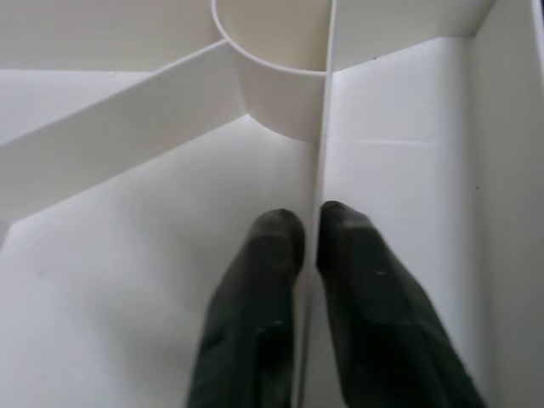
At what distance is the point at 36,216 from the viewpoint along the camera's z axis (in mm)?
156

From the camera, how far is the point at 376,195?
125mm

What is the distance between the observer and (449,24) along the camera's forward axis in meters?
0.13

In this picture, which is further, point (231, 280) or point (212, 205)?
point (212, 205)

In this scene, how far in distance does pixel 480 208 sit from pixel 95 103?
0.458ft

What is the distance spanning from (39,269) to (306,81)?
0.13 m

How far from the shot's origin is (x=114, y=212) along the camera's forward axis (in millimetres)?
146

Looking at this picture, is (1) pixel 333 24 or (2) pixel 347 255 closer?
(2) pixel 347 255

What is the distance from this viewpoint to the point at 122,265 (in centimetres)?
13.4

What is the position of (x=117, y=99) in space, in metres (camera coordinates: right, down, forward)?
(-0.057, -0.038, 0.124)

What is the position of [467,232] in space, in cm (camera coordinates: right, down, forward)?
(6.4, 1.0, 11.4)

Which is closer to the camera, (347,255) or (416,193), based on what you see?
(347,255)

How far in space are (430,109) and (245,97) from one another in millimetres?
74

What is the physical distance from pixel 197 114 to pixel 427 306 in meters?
0.11

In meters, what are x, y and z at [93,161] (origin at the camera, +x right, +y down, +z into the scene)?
(-0.075, -0.017, 0.142)

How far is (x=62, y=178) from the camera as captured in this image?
14.6 centimetres

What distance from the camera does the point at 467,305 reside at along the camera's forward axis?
10.7 cm

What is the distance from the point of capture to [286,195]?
13.3cm

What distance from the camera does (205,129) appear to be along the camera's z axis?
149 mm

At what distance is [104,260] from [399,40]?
14.9cm

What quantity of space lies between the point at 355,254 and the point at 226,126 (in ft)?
0.32
